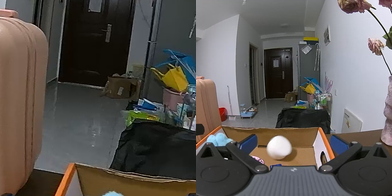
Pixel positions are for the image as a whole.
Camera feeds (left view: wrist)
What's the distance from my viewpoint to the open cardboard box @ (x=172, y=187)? 0.31 metres
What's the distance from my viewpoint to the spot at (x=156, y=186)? 0.31 metres
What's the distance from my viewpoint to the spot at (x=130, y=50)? 4.50 metres
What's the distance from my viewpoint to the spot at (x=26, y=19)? 2.94 metres
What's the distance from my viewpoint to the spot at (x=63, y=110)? 3.22 metres
